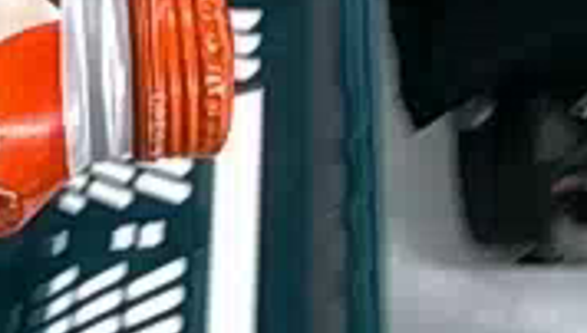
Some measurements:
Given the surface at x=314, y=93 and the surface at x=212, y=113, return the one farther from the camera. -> That's the surface at x=314, y=93.
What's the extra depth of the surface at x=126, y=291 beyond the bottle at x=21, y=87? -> 0.271 metres farther.
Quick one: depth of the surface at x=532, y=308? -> I'd say 1.167 metres.
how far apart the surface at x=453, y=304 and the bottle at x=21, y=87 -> Estimated: 0.949 metres.
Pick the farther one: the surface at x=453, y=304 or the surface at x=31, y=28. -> The surface at x=453, y=304 is farther.
